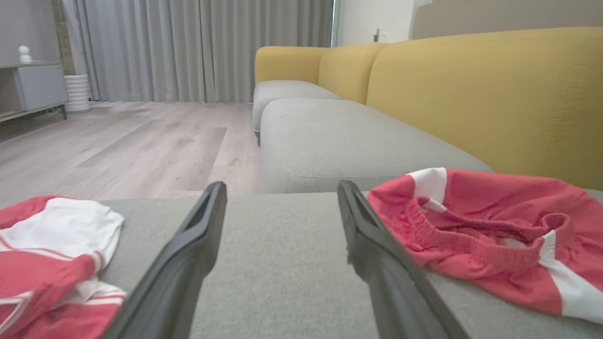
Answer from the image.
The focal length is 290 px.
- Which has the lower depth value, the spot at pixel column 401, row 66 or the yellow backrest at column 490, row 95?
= yellow backrest at column 490, row 95
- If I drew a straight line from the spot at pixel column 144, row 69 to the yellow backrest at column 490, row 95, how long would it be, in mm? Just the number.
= 3544
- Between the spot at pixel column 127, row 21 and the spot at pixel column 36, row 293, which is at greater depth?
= spot at pixel column 127, row 21
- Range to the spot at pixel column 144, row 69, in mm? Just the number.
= 3241
